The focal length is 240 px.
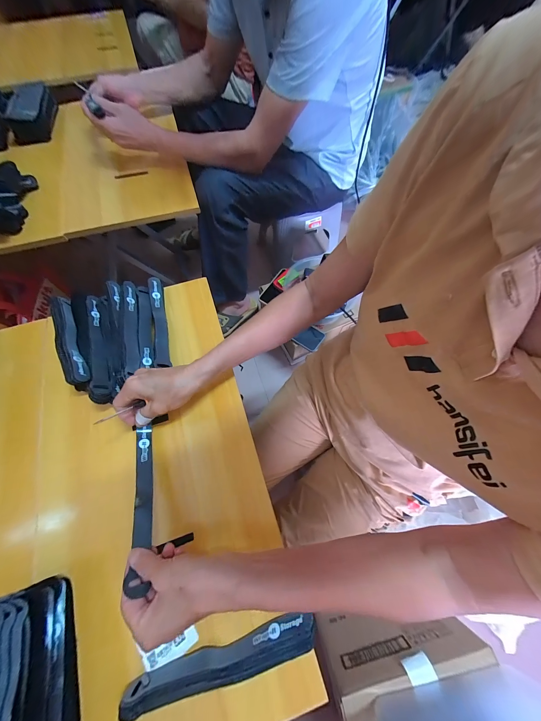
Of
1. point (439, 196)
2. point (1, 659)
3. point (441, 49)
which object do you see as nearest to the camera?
point (439, 196)

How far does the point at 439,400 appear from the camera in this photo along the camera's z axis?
0.222 meters

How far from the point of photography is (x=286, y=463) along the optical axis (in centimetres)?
48.3

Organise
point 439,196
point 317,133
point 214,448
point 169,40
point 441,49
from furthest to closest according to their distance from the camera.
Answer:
1. point 441,49
2. point 169,40
3. point 317,133
4. point 214,448
5. point 439,196

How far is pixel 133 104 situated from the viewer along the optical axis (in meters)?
0.630

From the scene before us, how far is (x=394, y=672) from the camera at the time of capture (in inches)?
16.64

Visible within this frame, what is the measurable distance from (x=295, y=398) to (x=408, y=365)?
258mm

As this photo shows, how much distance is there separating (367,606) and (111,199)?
887 millimetres

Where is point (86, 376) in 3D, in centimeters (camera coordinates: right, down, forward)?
(-26.9, 2.3, 35.1)

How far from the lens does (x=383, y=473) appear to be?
392mm

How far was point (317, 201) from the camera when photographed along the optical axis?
2.423 ft

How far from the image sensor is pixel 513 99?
0.135 meters

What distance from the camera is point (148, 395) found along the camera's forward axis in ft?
0.992

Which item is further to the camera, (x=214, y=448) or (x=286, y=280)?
(x=286, y=280)

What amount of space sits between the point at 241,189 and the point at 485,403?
2.162 ft

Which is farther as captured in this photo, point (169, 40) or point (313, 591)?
point (169, 40)

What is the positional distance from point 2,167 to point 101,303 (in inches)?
17.52

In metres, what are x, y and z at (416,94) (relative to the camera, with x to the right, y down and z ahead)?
(0.921, -1.675, 1.517)

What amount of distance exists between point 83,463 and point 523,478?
49.7 cm

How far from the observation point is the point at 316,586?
0.219 m

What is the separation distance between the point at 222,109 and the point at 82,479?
1086 mm

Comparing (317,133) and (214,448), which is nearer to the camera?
(214,448)

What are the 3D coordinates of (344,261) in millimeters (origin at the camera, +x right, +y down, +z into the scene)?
(83, -111, 270)
